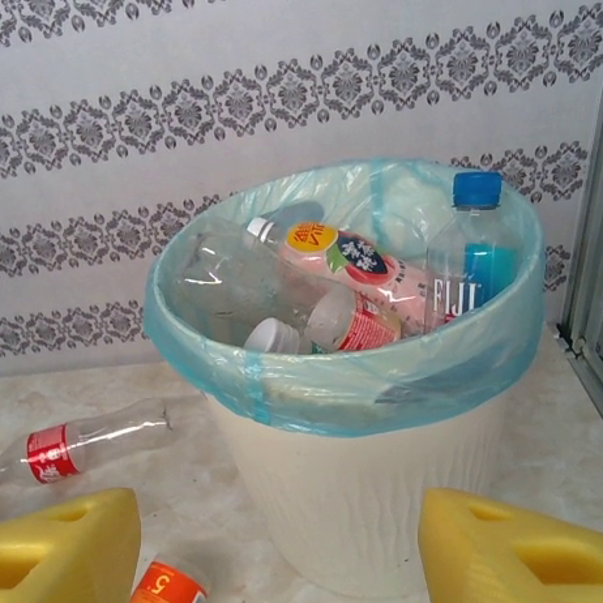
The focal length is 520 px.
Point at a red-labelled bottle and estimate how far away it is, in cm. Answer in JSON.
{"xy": [55, 450], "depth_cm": 58.1}
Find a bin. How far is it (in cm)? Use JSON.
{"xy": [355, 496], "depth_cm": 35.4}
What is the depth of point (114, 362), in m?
0.792
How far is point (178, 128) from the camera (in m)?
0.586
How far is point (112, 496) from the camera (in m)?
0.085
